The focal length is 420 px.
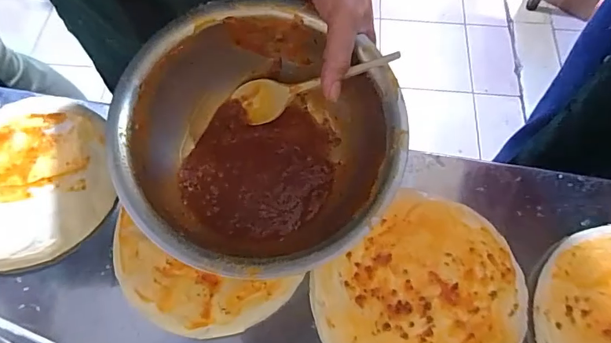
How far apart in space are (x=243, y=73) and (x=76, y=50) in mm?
1400

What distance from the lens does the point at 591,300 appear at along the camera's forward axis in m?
0.40

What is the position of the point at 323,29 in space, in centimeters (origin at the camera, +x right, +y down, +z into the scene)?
(1.3, -10.4, 30.9)

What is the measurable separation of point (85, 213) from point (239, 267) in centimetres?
26.2

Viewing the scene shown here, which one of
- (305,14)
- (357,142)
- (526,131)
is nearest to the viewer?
(305,14)

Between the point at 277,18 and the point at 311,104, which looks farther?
the point at 311,104

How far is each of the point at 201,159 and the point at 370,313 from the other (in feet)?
0.70

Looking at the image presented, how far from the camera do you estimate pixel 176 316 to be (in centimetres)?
38.9

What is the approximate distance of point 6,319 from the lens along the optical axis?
39.7 centimetres

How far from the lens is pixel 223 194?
0.33m

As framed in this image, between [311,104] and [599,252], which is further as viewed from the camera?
[599,252]

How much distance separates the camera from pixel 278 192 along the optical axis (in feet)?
1.13

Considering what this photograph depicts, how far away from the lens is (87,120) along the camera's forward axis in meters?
0.48

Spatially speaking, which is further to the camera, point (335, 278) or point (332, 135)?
point (335, 278)

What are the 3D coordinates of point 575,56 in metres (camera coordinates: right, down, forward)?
(0.396, -0.169, 0.632)

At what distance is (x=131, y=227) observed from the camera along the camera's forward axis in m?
0.42

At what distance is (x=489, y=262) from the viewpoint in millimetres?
420

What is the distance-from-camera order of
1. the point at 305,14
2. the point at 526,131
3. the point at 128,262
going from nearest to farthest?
1. the point at 305,14
2. the point at 128,262
3. the point at 526,131

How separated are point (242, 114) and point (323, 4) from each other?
11.9 centimetres

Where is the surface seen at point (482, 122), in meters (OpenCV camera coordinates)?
(0.561, -0.156, 1.359)

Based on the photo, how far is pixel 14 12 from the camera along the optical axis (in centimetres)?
139.9

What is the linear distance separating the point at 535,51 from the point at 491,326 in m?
1.36

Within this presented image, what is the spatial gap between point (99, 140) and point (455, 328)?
0.42m
